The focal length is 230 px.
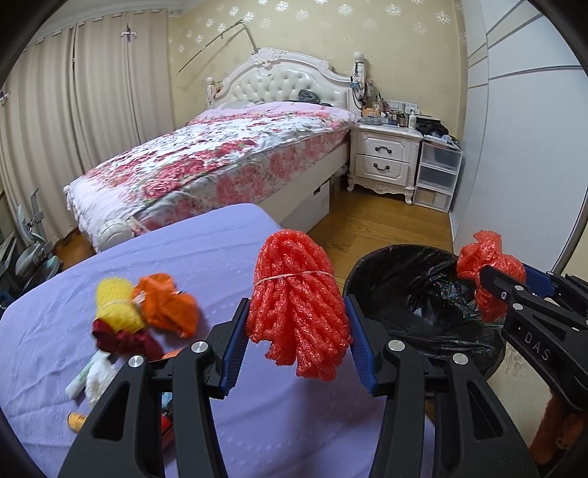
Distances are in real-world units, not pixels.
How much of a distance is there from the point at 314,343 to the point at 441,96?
6.890 feet

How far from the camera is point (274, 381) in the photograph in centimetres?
14.4

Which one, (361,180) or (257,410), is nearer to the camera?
(257,410)

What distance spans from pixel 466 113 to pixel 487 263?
1.779 meters

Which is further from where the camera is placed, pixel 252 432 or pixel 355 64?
pixel 355 64

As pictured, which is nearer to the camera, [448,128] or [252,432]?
[252,432]

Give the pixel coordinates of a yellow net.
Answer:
(115,303)

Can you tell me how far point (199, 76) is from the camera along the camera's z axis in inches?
83.48

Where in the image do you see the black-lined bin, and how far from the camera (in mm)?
(411, 290), 391 mm

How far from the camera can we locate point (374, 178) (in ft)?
5.233

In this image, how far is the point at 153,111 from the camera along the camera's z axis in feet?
6.745

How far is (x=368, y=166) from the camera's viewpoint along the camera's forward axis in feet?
5.131

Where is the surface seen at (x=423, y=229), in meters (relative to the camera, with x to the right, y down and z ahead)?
(0.836, -0.117, 1.331)

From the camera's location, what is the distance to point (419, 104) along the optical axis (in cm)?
140.7

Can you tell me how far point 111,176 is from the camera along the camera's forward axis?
70.0 centimetres

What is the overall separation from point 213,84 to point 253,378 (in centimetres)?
305.2

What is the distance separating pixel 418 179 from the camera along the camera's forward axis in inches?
57.99

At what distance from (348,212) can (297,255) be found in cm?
148.1

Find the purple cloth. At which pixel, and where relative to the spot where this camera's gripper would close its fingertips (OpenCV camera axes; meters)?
[206, 257], offset (-0.111, -0.022, 0.130)

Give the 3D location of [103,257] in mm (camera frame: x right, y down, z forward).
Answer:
(-325, 17, 275)

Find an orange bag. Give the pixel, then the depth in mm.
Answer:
(169,307), 163 mm
